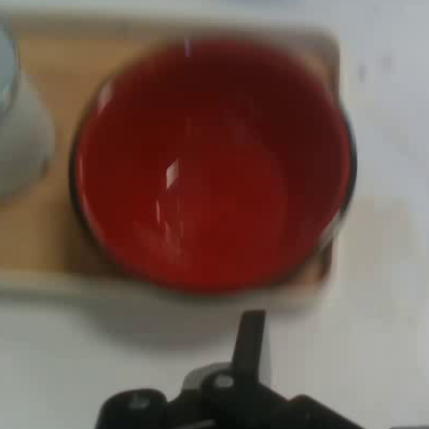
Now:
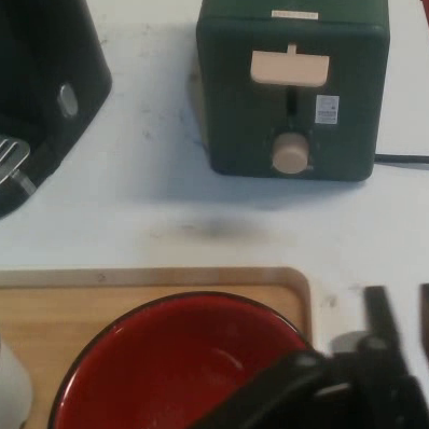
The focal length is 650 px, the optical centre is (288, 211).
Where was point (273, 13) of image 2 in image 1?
out of view
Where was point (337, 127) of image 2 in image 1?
out of view
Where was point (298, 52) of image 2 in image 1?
out of view
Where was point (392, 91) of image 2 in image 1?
out of view
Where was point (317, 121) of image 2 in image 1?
out of view
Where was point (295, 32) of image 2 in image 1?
out of view
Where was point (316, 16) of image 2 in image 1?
out of view
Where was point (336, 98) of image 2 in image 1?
out of view
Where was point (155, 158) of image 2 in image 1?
out of view
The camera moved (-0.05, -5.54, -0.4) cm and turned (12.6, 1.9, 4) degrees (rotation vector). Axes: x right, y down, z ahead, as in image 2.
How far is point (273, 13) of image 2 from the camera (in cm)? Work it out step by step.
Match in image 1: out of view, so can't triangulate
Depth ≈ 42.1 cm
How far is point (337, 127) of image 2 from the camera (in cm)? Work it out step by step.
Match in image 1: out of view, so can't triangulate
Depth ≈ 48.1 cm
